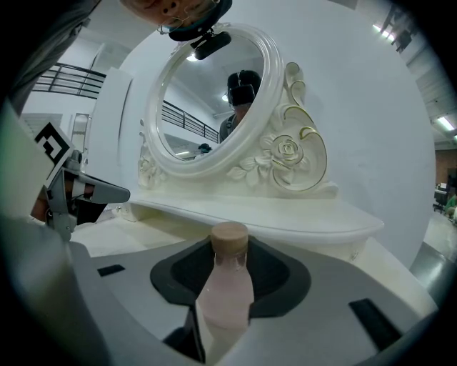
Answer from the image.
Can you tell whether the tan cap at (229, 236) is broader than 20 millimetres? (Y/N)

Y

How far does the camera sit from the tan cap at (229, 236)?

~88 millimetres

